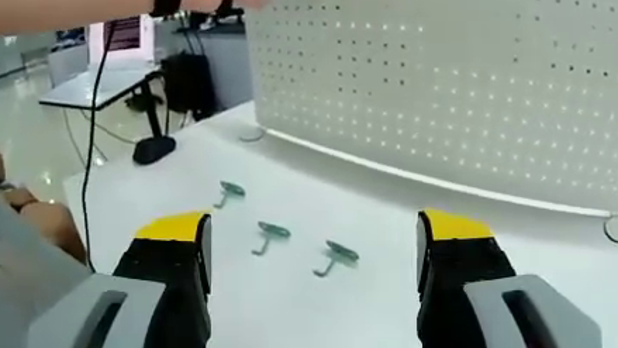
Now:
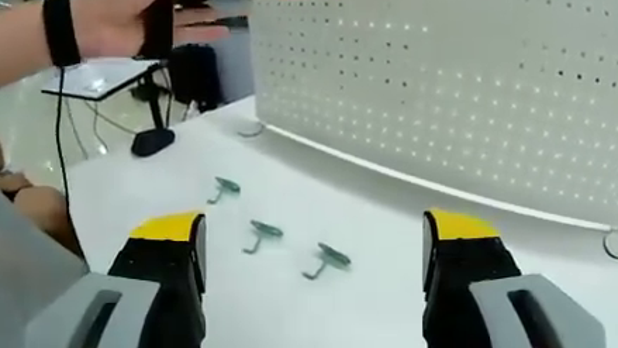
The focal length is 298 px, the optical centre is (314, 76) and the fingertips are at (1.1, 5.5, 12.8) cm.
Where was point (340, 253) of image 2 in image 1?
[349, 250]
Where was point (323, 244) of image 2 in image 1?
[331, 242]
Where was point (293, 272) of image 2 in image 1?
[301, 271]
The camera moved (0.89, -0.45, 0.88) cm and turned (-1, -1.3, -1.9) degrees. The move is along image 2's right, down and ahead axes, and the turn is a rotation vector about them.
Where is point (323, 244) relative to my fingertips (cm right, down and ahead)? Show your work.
Match in image 1: (331, 242)
Lens distortion: too large to triangulate
Estimated depth ≈ 29.3 cm
Right of the camera ≈ 1.0 cm
Down from the camera ≈ 18.6 cm
From the fingertips = (right, down, depth) - fingertips = (1.0, 18.6, 29.3) - (1.1, 5.5, 12.8) = (-0.1, 13.1, 16.5) cm
If I closed now, would that point be between the fingertips? no
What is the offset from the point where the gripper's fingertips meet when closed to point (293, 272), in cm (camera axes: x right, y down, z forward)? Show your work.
Match in image 1: (301, 271)
Lens distortion: too large to triangulate
Estimated depth ≈ 27.3 cm
Right of the camera ≈ -2.2 cm
Down from the camera ≈ 21.3 cm
From the fingertips = (right, down, depth) - fingertips = (-2.2, 21.3, 27.3) - (1.1, 5.5, 12.8) = (-3.3, 15.8, 14.5) cm
If I closed now, would that point be between the fingertips? no
